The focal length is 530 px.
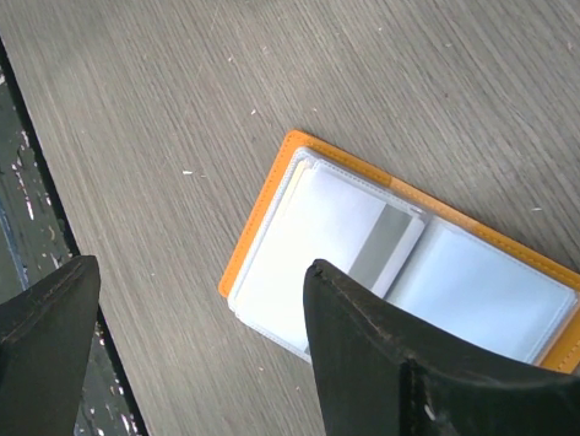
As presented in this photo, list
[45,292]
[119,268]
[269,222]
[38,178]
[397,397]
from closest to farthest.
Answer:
[397,397]
[45,292]
[269,222]
[119,268]
[38,178]

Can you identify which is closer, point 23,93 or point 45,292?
point 45,292

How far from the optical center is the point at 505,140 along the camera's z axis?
24.0 cm

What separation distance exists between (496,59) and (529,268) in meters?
0.088

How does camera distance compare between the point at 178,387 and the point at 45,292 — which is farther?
the point at 178,387

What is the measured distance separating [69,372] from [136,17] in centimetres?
27.5

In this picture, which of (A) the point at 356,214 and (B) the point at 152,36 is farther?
(B) the point at 152,36

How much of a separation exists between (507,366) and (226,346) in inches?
9.87

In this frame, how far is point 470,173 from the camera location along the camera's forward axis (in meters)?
0.247

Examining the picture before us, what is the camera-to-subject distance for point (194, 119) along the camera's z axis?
31.4 centimetres

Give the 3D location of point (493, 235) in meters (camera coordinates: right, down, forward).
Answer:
(0.085, 0.007, 0.240)

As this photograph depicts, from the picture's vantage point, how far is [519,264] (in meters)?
0.229

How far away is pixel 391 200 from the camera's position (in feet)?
0.807

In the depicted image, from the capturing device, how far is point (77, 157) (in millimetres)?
363

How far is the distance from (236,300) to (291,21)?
0.150 meters

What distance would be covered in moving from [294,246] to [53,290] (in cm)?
16.1

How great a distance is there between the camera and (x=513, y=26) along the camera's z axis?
23.5 cm

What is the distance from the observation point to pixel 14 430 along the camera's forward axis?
81mm

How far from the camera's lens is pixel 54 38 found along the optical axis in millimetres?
367

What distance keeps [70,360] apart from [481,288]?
17.7 cm

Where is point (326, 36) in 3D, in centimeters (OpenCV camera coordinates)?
(1.8, -9.2, 27.2)

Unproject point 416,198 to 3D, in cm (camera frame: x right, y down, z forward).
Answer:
(5.7, -0.9, 25.7)

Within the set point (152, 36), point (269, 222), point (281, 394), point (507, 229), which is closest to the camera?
point (507, 229)
